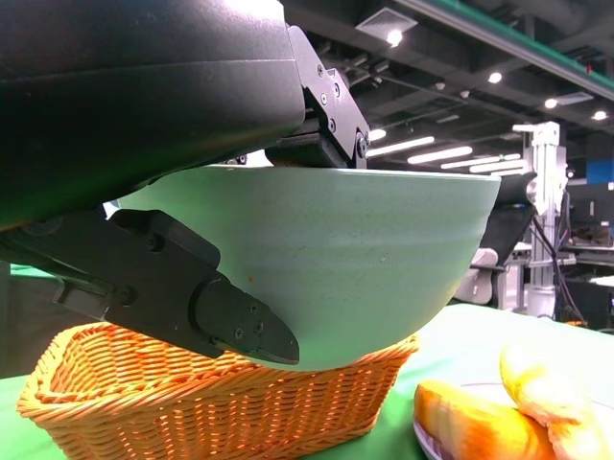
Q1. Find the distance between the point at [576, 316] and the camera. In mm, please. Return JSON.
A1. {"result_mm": 2393}

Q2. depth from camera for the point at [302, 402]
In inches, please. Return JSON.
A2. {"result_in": 10.0}

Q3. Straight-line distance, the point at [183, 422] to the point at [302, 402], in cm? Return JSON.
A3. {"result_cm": 7.8}

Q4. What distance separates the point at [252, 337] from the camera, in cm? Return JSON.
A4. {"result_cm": 12.4}

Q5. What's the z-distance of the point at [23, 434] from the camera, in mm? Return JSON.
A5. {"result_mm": 320}

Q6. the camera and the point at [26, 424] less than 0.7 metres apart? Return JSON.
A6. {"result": true}

